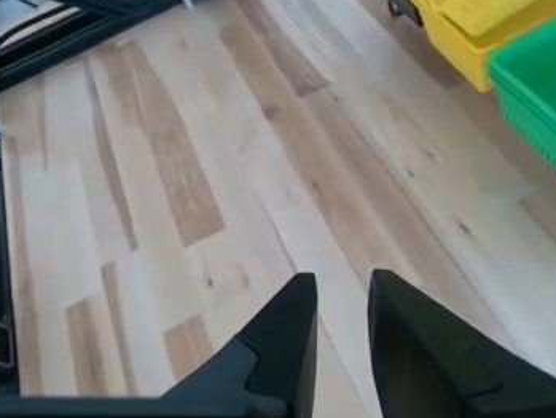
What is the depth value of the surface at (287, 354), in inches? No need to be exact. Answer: About 3 inches.
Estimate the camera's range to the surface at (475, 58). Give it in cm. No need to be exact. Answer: About 42 centimeters.
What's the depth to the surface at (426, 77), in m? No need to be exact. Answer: About 0.55 meters.
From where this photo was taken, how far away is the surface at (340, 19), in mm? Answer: About 645 millimeters.
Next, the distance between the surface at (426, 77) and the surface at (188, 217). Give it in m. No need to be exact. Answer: About 0.29 meters.
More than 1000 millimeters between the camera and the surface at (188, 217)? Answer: Nope.
